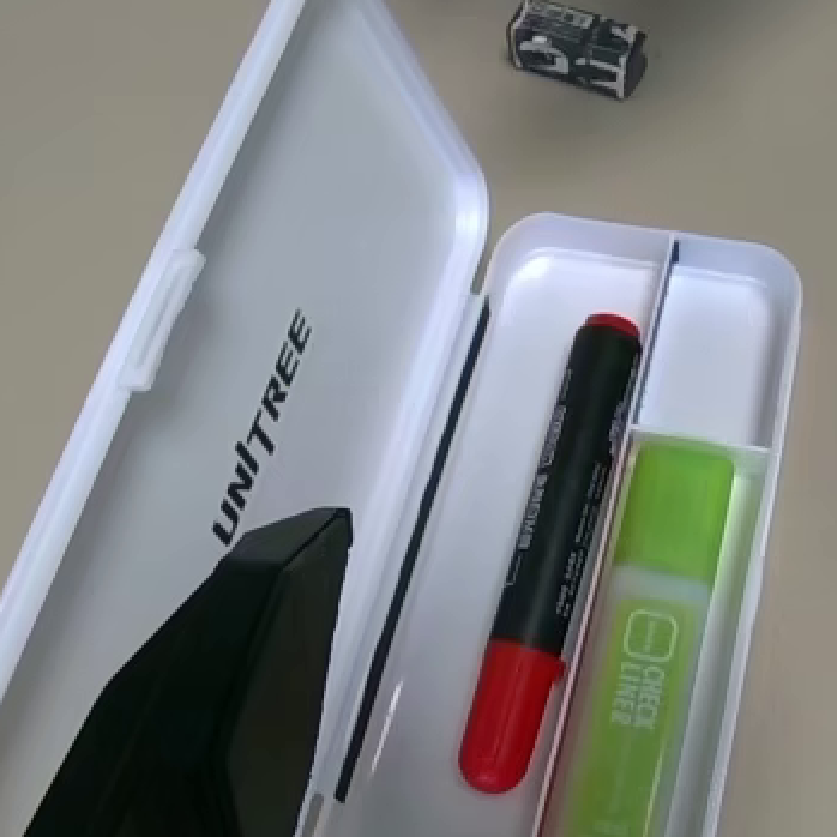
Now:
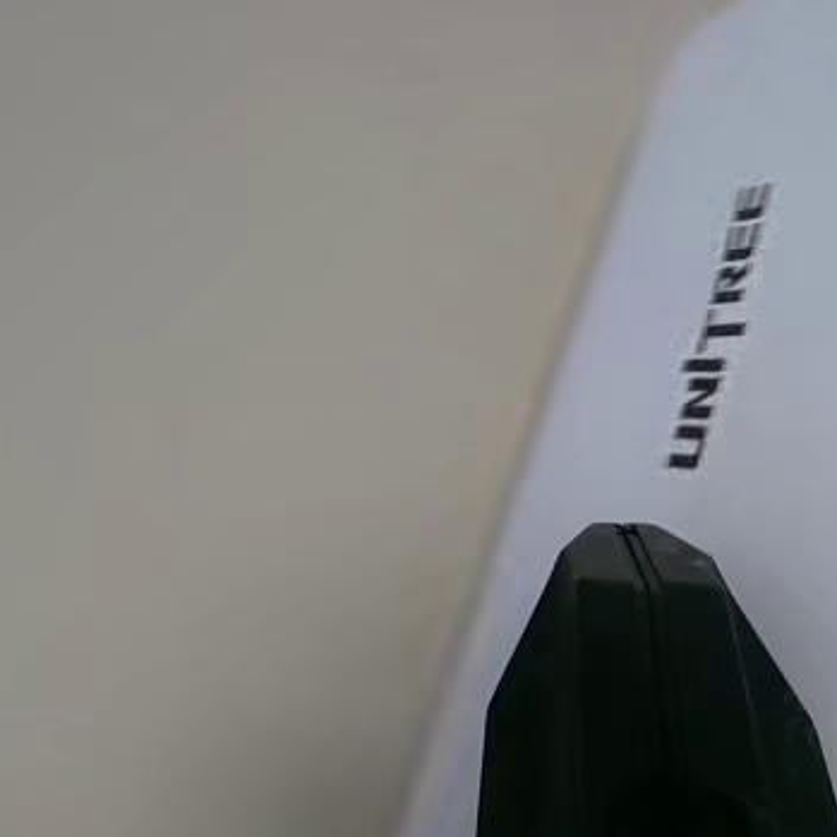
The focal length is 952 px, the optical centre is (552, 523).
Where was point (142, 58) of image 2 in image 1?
[50, 182]
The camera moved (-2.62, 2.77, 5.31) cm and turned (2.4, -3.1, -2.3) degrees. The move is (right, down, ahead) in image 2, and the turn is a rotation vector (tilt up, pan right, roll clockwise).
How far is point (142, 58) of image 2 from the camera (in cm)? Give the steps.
In image 1: (50, 182)
Lens distortion: small
Corrected for the turn = (50, 182) rotated by (-2.4, 3.1, 2.3) degrees = (133, 217)
Disparity in y = 217 − 58 = 159 px
Pixels from centre = 217 − 523 = -306 px
Depth = (focal length × move down − pixels from centre × move ahead) / disparity = (952 × 2.77 − (-306) × 5.31) / 159 = (2637.04 − (-1624.86)) / 159 = 4261.9 / 159 = 26.8 cm
